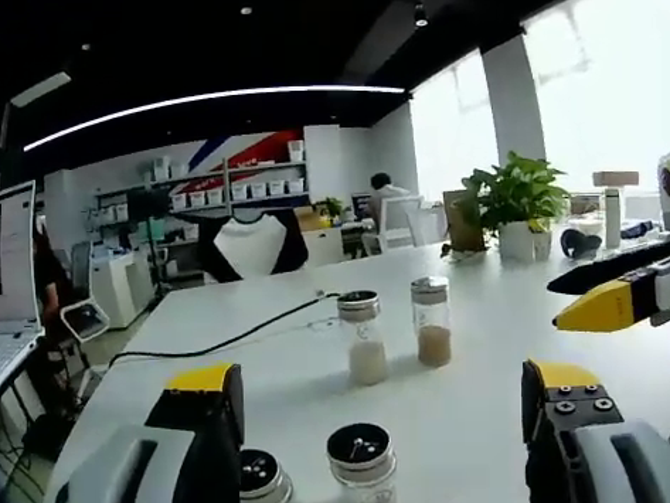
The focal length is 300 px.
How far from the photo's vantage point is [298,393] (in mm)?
373

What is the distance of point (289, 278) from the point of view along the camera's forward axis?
1066 millimetres

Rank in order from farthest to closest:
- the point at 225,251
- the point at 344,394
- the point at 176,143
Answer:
the point at 176,143
the point at 225,251
the point at 344,394

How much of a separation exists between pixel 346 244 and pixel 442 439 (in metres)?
2.915

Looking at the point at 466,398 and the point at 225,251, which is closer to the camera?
the point at 466,398

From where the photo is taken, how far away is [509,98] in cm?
223.8

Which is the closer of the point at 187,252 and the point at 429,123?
the point at 429,123

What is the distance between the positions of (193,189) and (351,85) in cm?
313.8

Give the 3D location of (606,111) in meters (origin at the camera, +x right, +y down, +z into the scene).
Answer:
(2.030, -1.072, 1.357)

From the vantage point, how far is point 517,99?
2.143 m

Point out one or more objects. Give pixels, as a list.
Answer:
- black cable (223, 345)

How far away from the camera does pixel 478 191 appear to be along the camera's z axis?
38.05 inches

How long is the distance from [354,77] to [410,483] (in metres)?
4.263

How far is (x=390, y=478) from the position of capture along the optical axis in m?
0.158

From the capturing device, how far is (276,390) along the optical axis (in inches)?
15.08

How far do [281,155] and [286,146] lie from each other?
188 mm

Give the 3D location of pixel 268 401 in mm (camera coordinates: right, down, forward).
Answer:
(-95, 199, 357)

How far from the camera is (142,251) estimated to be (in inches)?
134.56
